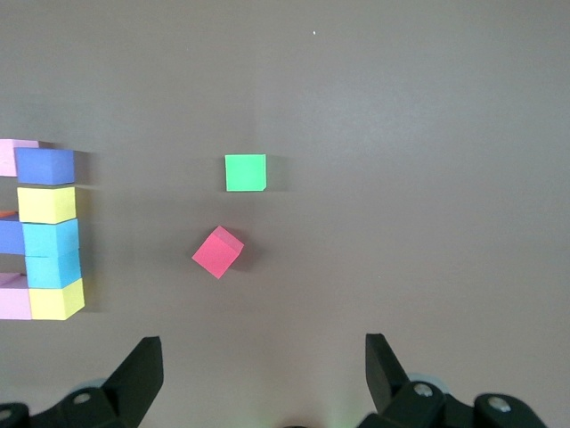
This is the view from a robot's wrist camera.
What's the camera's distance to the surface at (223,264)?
59.6 cm

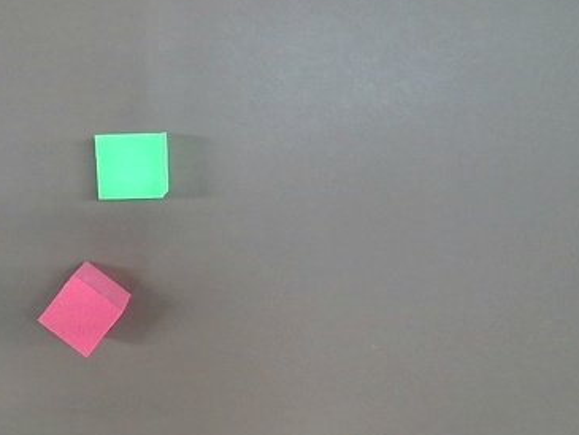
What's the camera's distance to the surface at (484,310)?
67.3 cm

